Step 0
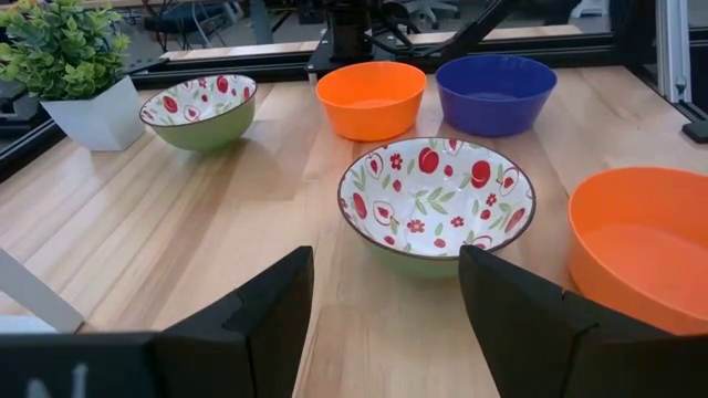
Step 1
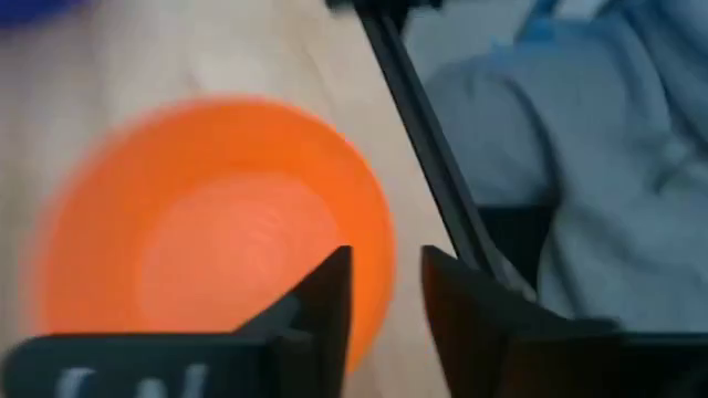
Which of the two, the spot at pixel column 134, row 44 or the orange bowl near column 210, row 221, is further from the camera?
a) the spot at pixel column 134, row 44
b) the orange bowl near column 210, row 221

a

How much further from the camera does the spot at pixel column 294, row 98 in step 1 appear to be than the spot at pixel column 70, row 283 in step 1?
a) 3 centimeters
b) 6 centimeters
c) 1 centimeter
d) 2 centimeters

b

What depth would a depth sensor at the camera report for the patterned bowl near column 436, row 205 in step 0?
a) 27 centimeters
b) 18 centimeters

a

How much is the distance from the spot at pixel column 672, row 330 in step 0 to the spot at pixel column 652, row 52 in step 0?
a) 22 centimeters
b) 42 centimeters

b

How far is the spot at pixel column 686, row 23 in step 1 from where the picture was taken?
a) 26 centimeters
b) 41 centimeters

b

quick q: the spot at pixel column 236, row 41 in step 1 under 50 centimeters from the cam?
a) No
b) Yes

b

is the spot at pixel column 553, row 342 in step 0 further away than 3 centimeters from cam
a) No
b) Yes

b

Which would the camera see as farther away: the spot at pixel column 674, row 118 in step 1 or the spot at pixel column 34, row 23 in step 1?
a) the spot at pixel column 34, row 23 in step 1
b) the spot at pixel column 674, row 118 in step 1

b

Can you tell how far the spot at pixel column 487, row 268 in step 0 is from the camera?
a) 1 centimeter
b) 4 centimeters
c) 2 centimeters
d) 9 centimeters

d

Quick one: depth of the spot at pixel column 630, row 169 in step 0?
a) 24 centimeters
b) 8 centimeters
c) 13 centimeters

a

